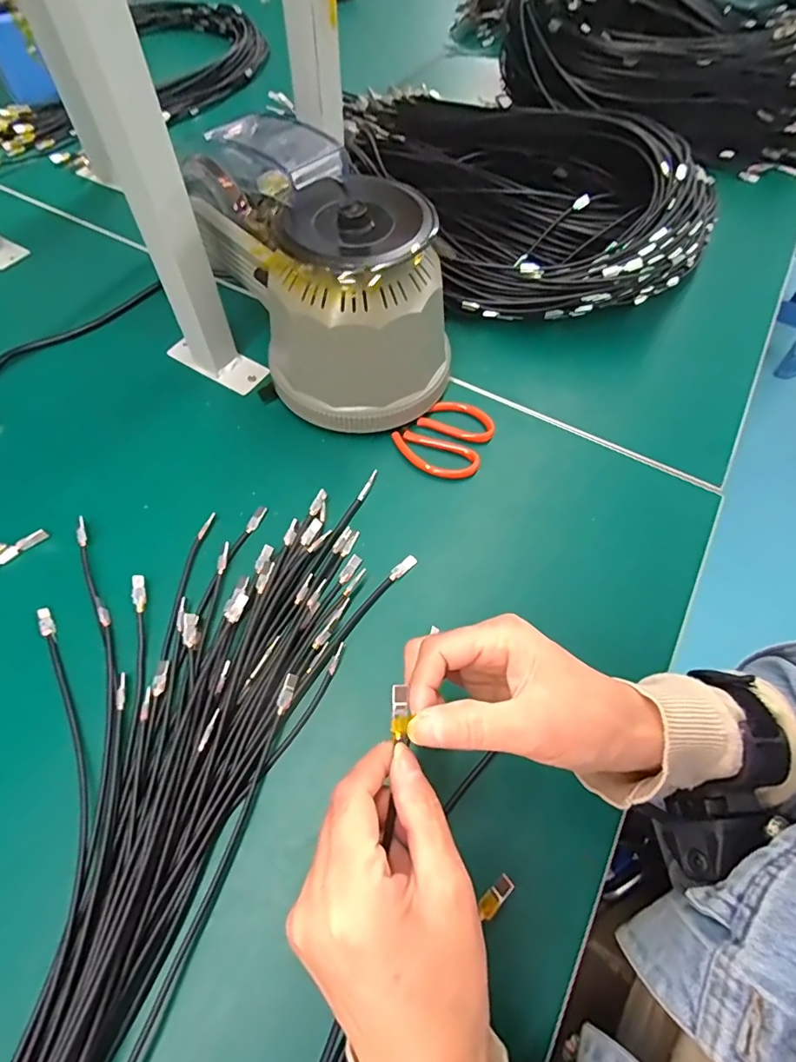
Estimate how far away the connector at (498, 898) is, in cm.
24.8
